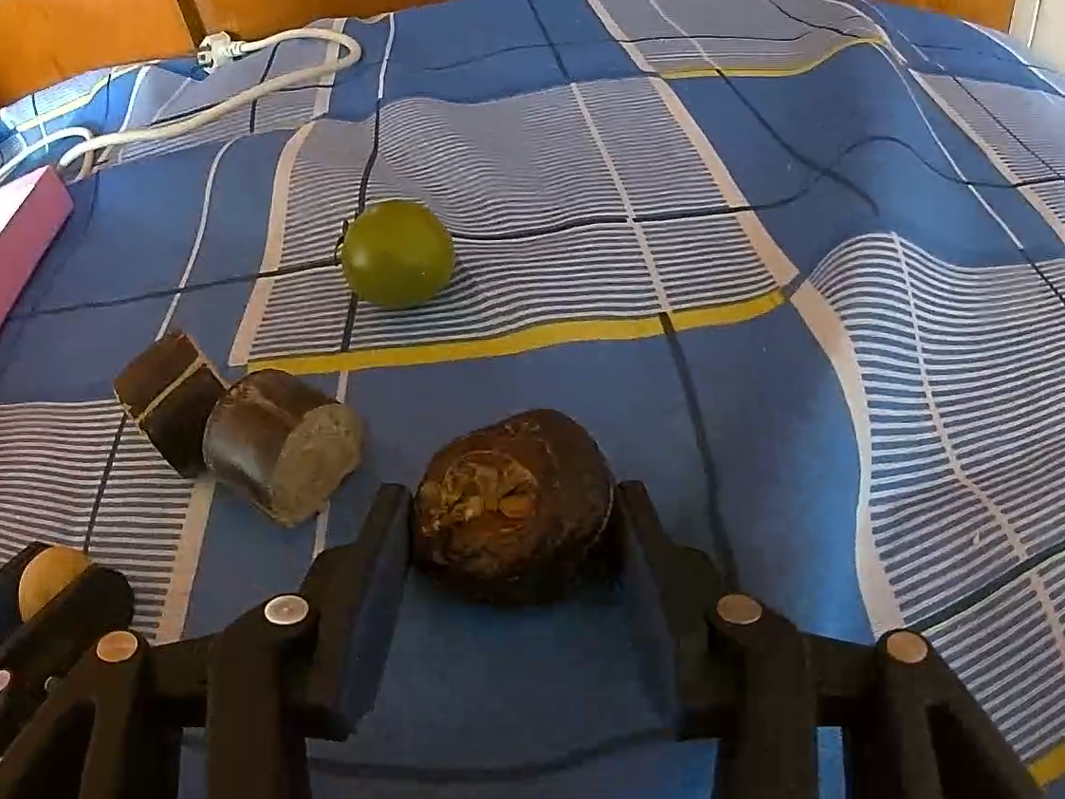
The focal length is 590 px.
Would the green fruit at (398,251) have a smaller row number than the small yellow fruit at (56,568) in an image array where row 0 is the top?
yes
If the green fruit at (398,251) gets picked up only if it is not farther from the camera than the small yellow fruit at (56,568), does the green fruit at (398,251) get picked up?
no
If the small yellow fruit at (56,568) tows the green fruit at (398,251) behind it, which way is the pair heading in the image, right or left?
left
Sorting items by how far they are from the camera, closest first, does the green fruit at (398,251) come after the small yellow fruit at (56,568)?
yes
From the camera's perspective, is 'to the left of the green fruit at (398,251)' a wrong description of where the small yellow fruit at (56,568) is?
no
